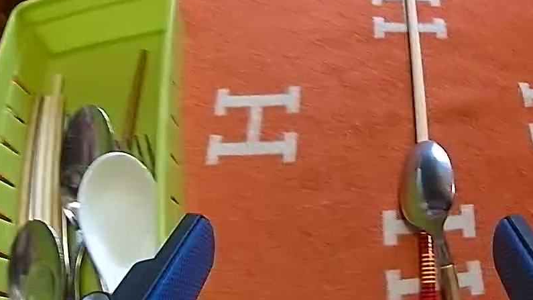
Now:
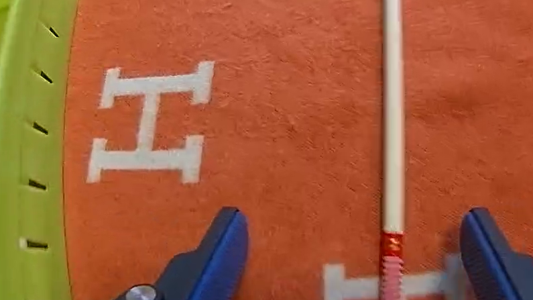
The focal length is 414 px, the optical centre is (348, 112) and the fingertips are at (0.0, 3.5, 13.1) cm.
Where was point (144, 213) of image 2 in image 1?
[255, 183]
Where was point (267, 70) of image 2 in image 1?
[337, 92]
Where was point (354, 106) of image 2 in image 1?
[395, 114]
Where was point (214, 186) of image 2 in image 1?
[306, 164]
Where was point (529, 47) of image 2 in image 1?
[506, 78]
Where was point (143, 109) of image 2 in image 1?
[250, 116]
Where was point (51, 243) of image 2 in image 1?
[182, 203]
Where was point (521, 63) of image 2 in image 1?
[502, 88]
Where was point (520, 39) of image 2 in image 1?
[500, 73]
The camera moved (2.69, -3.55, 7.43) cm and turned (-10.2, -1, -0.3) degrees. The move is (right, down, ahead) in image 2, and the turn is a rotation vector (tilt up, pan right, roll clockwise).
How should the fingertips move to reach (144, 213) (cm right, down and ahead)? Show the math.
Match in image 1: (255, 183)
Lens distortion: too large to triangulate
Estimated depth ≈ 12.6 cm
Right of the camera ≈ -6.9 cm
Down from the camera ≈ 3.4 cm
Offset = (right, down, depth) - fingertips = (-6.9, 3.4, 12.6) - (0.0, 3.5, 13.1) = (-6.9, -0.1, -0.5) cm
Is that point where the fingertips would close? no
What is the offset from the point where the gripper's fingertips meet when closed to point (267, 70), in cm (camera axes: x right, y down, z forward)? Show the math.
Match in image 1: (337, 92)
Lens distortion: small
Corrected for the turn = (337, 92) rotated by (10.2, 1, 0.3) degrees = (344, 17)
Parallax in x = 344 - 267 = 77 px
Pixels from centre = 344 - 348 = -4 px
Depth = (focal length × move right - pixels from centre × move ahead) / parallax = (414 × 2.69 - (-4) × 7.43) / 77 = (1113.66 - (-29.72)) / 77 = 1143.38 / 77 = 14.8 cm
Right of the camera = (x - centre x) × depth / focal length = (267 - 348) × 14.8 / 414 = -2.9 cm
Down from the camera = (y - centre y) × depth / focal length = (70 - 112) × 14.8 / 414 = -1.5 cm
Offset = (right, down, depth) - fingertips = (-2.9, -1.5, 14.8) - (0.0, 3.5, 13.1) = (-2.9, -5.0, 1.7) cm
Is that point where the fingertips would close? no
